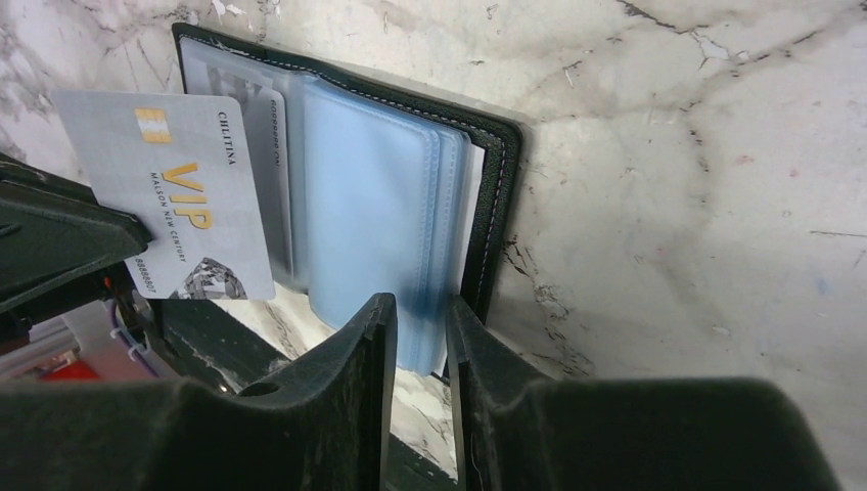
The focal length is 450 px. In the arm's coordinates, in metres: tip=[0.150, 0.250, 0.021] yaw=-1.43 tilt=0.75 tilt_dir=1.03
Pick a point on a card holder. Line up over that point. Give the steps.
Card holder: at (383, 145)
Where the gripper would land: (423, 302)
Error right in the picture ≈ -0.011 m
Error up in the picture ≈ 0.052 m
Picture right, in the arm's axes = (cos(yaw), sin(yaw)) = (cos(-1.43), sin(-1.43)) = (0.140, -0.990)
Picture up, in the arm's axes = (-sin(yaw), cos(yaw)) = (0.990, 0.140)
Move = error right * picture right + error up * picture up = -0.011 * (0.140, -0.990) + 0.052 * (0.990, 0.140) = (0.050, 0.018) m
New position = tip + move = (0.150, 0.250) + (0.050, 0.018) = (0.200, 0.268) m
Length of the move = sqrt(0.050^2 + 0.018^2) = 0.053 m
Lined up already (within 0.02 m)? 0.053 >= 0.02, so no
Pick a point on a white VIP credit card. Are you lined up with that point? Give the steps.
White VIP credit card: at (161, 143)
Where the gripper would land: (423, 302)
Error right in the picture ≈ -0.073 m
Error up in the picture ≈ 0.053 m
Picture right, in the arm's axes = (cos(yaw), sin(yaw)) = (cos(-1.43), sin(-1.43)) = (0.140, -0.990)
Picture up, in the arm's axes = (-sin(yaw), cos(yaw)) = (0.990, 0.140)
Move = error right * picture right + error up * picture up = -0.073 * (0.140, -0.990) + 0.053 * (0.990, 0.140) = (0.042, 0.080) m
New position = tip + move = (0.150, 0.250) + (0.042, 0.080) = (0.192, 0.330) m
Length of the move = sqrt(0.042^2 + 0.080^2) = 0.090 m
Lined up (within 0.02 m)? 0.090 >= 0.02, so no
